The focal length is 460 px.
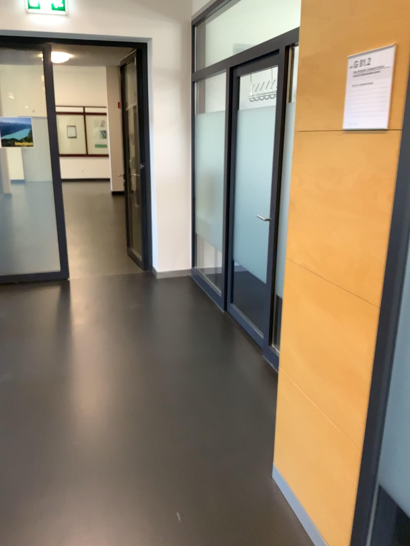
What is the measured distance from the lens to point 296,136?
169 centimetres

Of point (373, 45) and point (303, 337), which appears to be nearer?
point (373, 45)

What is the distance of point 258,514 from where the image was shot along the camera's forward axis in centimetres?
197

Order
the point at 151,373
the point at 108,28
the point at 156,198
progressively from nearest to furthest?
the point at 151,373
the point at 108,28
the point at 156,198

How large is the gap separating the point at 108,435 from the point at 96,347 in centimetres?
108

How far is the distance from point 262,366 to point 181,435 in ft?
3.02

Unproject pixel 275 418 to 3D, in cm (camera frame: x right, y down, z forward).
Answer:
(33, 69, 209)

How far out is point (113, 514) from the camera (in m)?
1.95

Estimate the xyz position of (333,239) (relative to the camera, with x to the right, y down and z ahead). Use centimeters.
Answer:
(43, -9, 153)

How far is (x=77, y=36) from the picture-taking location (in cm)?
428

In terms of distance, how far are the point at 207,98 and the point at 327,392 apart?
385 cm

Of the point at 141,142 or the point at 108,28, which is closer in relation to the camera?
the point at 108,28

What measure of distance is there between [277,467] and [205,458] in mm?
376

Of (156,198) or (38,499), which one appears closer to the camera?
(38,499)

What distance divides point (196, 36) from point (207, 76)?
1.33 feet

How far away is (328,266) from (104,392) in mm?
1838

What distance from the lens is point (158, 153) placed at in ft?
16.0

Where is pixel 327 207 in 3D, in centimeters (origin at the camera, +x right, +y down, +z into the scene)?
(42, -20, 156)

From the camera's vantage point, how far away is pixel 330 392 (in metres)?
1.62

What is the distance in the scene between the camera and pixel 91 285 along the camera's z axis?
15.8ft

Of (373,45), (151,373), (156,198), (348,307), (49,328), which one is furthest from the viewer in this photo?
(156,198)

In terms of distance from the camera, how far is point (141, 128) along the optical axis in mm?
4859

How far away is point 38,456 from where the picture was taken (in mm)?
2287
